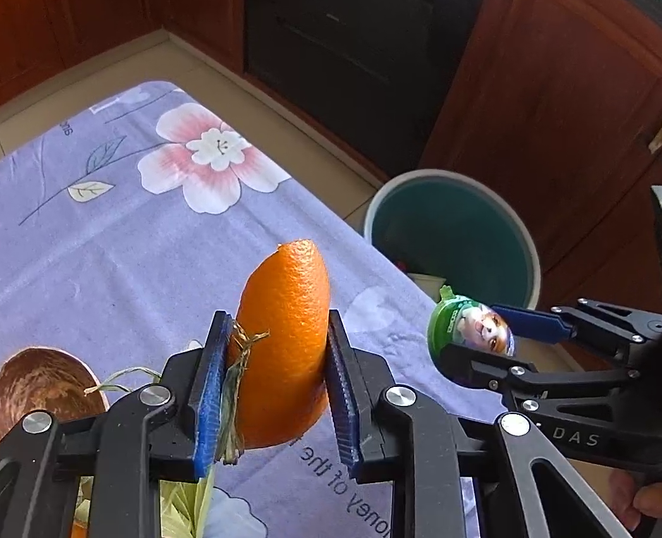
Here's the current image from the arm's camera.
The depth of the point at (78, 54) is 97.7cm.
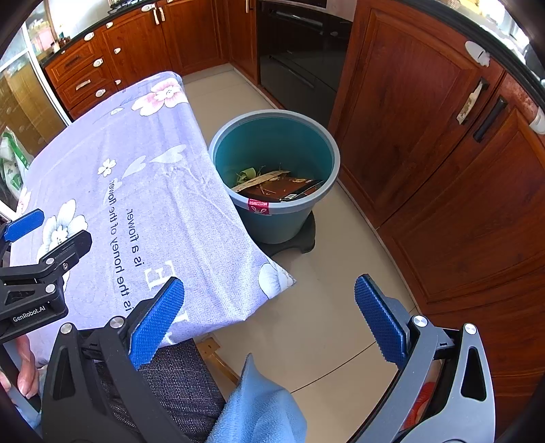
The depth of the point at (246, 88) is 115.6cm.
